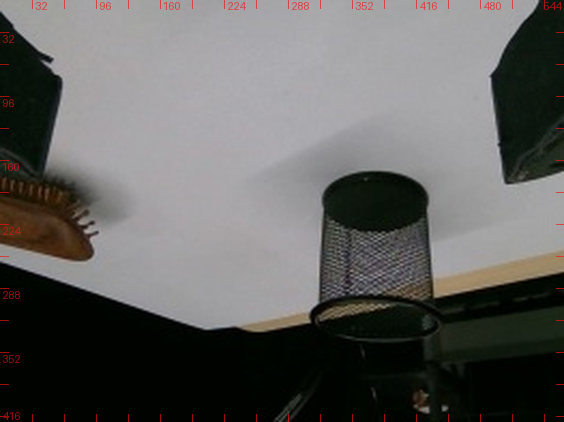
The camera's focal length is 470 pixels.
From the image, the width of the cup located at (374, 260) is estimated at 3.0 inches.
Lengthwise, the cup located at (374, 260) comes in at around 5.0 inches.
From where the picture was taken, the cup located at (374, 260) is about 11.9 inches away.
